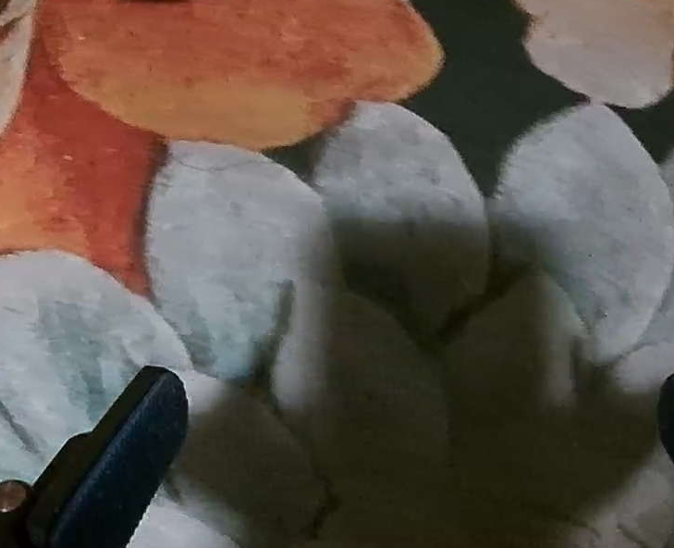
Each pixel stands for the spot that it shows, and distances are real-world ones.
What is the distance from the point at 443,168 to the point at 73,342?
14.4 cm

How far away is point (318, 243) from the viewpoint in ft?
0.63

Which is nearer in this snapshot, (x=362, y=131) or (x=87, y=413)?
(x=87, y=413)

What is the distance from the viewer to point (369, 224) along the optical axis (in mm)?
195

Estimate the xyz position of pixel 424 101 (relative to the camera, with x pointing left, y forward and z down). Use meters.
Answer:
(-0.032, 0.206, -0.065)

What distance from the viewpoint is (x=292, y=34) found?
0.21m

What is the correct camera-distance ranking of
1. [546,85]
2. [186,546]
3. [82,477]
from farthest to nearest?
1. [546,85]
2. [186,546]
3. [82,477]

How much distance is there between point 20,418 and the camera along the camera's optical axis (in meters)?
0.17

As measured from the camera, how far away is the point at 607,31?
22.2 cm

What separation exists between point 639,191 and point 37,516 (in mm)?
227

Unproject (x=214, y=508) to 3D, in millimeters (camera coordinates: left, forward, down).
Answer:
(42, 172, 76)

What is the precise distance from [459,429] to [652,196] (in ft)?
0.41

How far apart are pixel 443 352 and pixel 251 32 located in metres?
0.14

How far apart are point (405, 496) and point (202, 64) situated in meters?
0.17

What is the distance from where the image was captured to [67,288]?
0.594 feet

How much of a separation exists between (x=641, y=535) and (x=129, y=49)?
0.27 m

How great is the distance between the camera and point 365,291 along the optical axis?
19.0cm

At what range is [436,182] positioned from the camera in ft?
0.66

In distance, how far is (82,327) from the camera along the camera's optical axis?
7.05 inches

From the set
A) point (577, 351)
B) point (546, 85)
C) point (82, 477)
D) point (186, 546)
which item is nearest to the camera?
point (82, 477)

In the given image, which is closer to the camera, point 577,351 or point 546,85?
point 577,351

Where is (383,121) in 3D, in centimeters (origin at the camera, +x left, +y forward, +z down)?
(-1.6, 20.3, -5.5)
